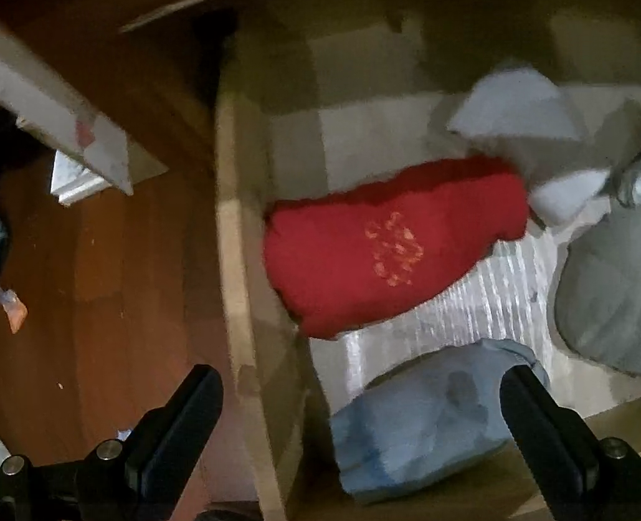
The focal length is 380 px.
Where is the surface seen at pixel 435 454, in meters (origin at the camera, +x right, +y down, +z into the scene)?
(0.044, 0.076, 0.132)

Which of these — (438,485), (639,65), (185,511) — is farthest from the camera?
(185,511)

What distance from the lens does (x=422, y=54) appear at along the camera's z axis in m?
0.222

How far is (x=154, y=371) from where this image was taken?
1.591 ft

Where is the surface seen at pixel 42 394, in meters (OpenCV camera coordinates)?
(-0.499, 0.230, 0.517)

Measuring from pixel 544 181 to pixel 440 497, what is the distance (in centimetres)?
15.4

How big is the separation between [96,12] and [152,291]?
47.5cm

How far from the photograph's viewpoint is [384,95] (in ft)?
0.726

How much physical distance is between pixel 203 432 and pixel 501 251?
0.567 ft

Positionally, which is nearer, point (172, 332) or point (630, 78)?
point (630, 78)

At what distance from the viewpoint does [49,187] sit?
0.601 metres

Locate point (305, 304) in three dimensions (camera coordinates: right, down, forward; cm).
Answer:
(-0.7, 1.9, 16.5)

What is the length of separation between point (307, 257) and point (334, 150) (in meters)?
0.088

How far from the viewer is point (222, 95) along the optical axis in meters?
0.164

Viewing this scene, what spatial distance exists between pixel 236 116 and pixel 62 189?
1.857 ft

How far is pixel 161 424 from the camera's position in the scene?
79 millimetres

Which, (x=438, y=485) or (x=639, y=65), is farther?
(x=639, y=65)

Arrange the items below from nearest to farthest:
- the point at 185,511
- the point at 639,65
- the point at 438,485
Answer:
the point at 438,485
the point at 639,65
the point at 185,511

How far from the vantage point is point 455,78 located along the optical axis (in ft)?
0.707

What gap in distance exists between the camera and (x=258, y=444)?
0.132 m

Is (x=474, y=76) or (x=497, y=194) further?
(x=474, y=76)

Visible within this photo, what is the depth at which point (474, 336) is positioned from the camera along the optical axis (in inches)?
7.40

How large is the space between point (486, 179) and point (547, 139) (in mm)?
49
